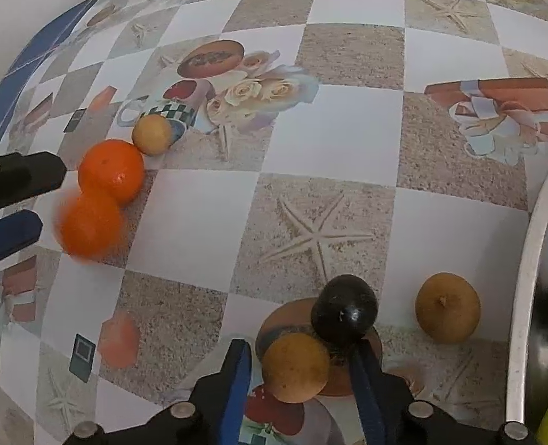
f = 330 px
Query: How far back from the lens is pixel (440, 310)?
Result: It's 9.9cm away.
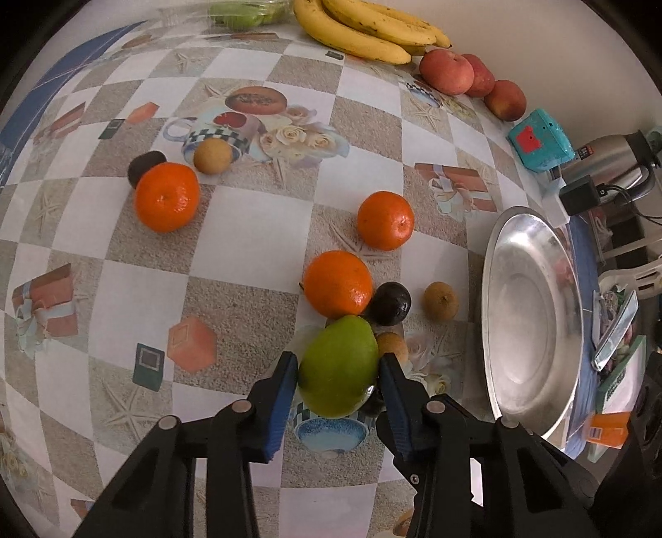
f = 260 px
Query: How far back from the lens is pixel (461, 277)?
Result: It's 18.6cm away.
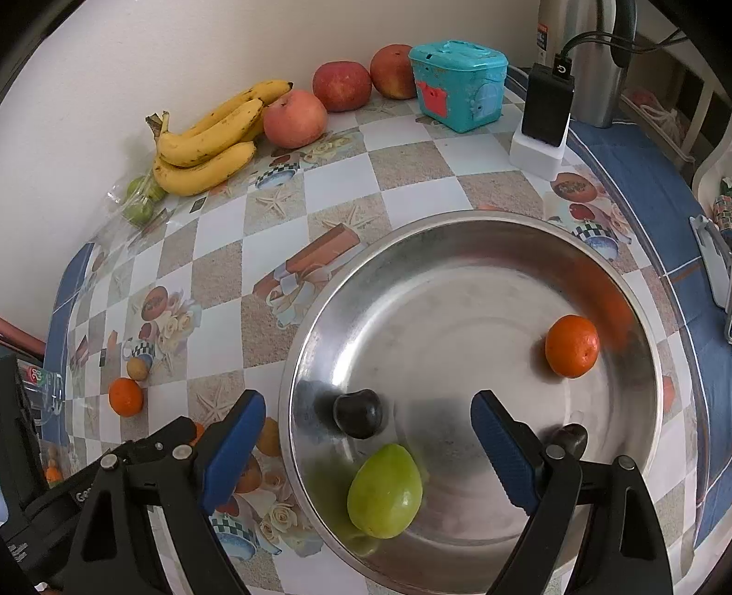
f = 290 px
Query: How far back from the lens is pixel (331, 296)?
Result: It's 16.5cm away.
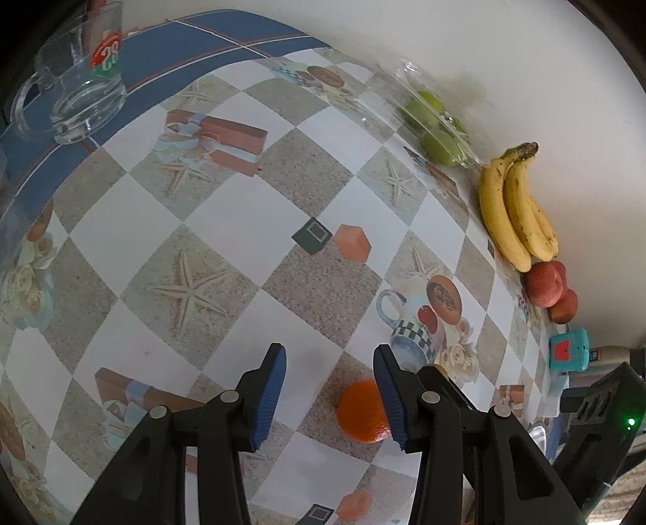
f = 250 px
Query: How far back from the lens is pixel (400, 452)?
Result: It's 15.6cm away.
